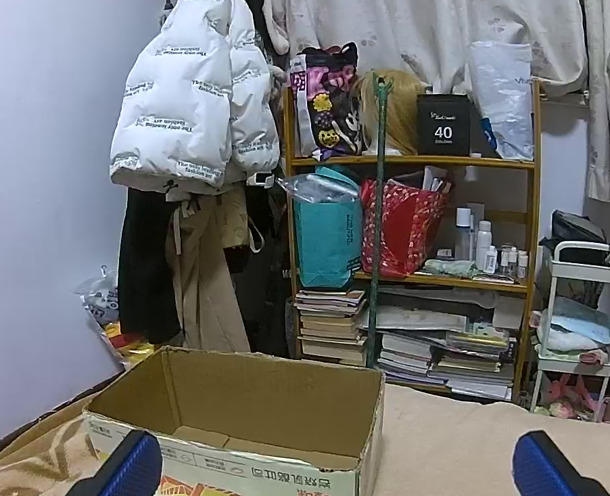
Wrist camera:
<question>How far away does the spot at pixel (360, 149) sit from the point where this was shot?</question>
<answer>Close to 118.2 centimetres.</answer>
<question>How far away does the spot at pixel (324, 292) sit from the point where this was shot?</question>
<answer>Close to 120.4 centimetres.</answer>
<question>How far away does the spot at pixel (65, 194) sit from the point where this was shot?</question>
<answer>Close to 118.8 centimetres.</answer>
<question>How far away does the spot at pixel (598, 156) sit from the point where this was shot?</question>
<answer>Close to 97.1 centimetres.</answer>
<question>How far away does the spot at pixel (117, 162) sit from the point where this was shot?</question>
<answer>Close to 87.6 centimetres.</answer>
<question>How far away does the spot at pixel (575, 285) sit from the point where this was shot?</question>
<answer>Close to 99.8 centimetres.</answer>
